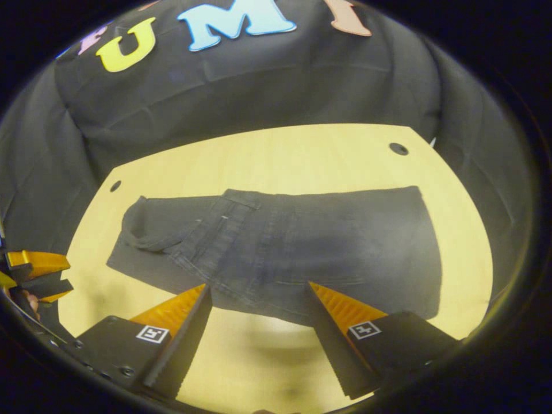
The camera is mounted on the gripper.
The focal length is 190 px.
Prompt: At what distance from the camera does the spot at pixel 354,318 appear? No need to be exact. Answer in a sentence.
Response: From where the picture was taken, the spot at pixel 354,318 is about 9cm away.

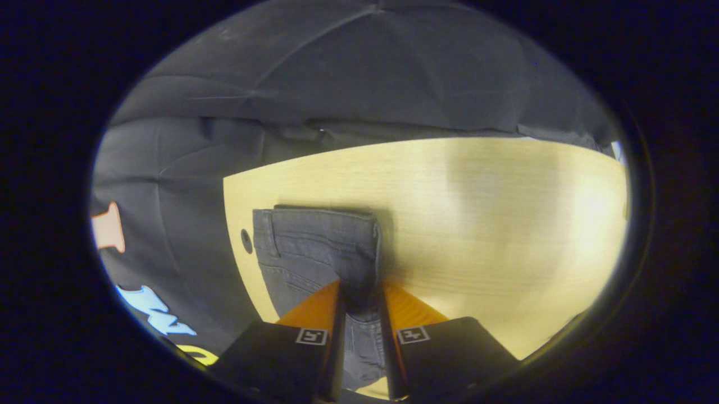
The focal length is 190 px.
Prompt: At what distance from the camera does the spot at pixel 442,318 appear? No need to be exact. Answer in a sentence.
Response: From where the picture was taken, the spot at pixel 442,318 is about 8cm away.

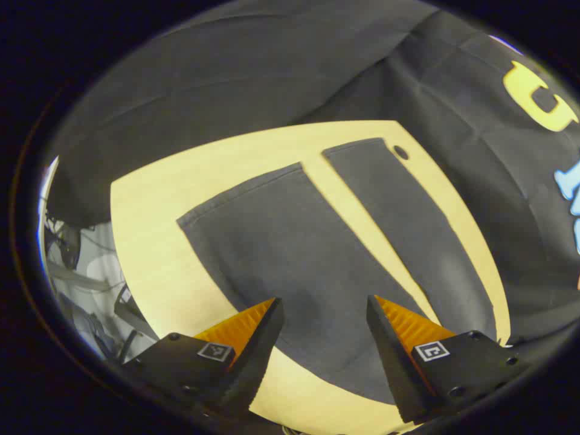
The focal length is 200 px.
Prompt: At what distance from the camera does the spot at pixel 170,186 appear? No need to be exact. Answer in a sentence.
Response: From where the picture was taken, the spot at pixel 170,186 is about 27cm away.

